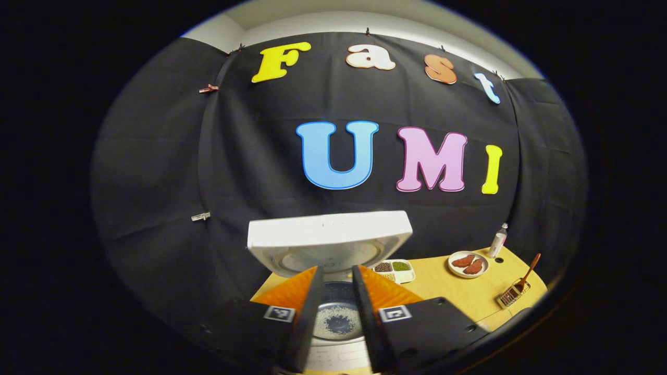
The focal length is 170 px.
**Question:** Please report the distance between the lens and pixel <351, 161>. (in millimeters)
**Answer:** 633 mm

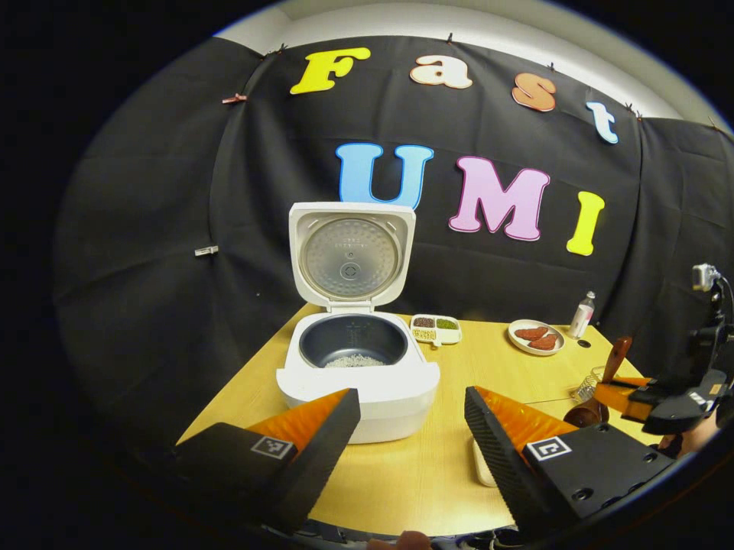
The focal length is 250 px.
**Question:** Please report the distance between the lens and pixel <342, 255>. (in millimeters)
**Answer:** 478 mm

